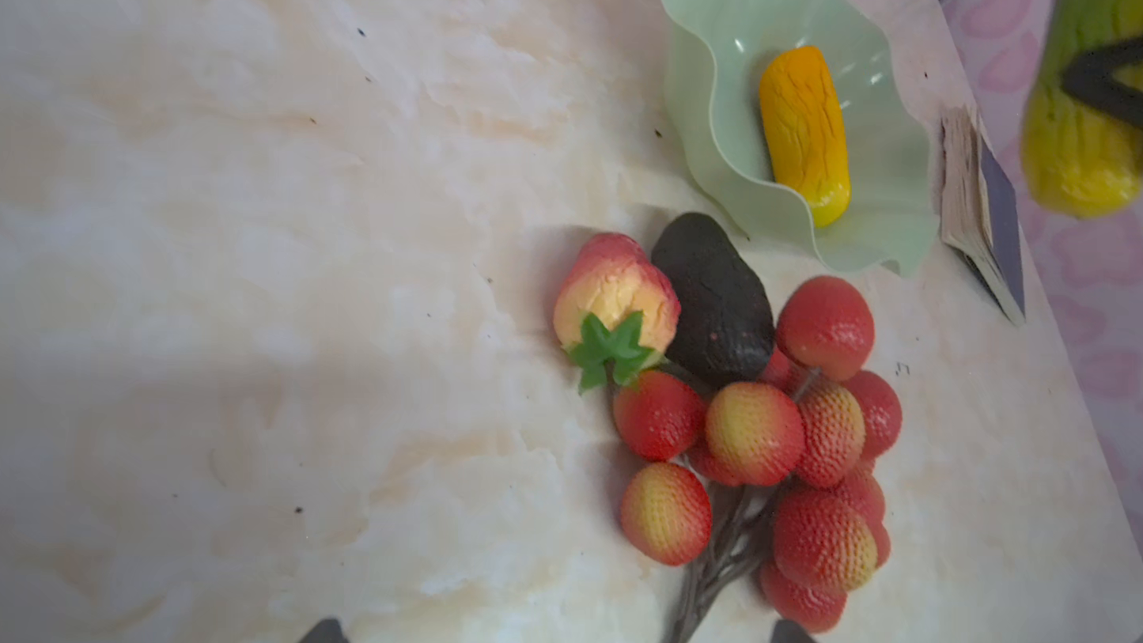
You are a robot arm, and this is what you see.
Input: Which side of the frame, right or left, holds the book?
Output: right
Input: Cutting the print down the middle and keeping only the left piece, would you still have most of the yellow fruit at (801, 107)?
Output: no
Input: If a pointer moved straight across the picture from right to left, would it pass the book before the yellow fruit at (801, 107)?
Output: yes
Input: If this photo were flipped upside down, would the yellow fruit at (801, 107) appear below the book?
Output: yes
